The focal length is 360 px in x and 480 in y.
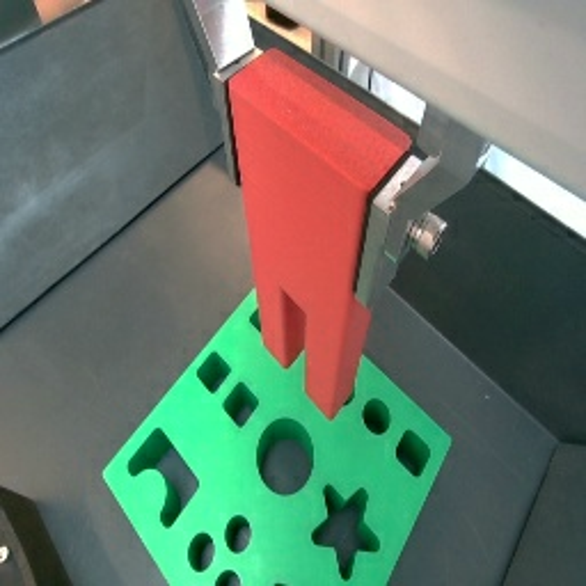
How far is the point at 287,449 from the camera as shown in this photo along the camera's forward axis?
0.378 m

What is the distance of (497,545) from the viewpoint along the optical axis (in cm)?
33.9

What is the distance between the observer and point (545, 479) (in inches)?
14.00

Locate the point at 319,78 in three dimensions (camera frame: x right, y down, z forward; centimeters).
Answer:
(1.2, -5.7, 12.5)

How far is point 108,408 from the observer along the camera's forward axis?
398 millimetres

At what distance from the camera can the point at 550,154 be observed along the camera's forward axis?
0.063 meters

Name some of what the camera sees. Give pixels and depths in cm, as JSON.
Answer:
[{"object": "green board", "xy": [195, 447], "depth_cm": 33.1}]

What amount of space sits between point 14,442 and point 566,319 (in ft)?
1.831

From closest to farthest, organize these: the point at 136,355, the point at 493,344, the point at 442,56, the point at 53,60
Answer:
the point at 442,56, the point at 493,344, the point at 136,355, the point at 53,60

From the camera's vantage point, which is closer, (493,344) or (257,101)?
(257,101)

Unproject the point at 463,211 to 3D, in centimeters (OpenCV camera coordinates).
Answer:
(16.9, -5.8, 33.9)

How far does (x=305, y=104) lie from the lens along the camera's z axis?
0.393 feet

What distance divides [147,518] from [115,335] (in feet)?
0.633

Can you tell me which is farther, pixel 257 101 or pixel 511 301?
pixel 511 301

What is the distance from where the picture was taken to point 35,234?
45.7 centimetres

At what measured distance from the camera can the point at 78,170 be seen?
0.481 meters

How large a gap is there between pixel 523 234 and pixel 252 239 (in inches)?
10.29

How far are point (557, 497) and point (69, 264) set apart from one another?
593mm
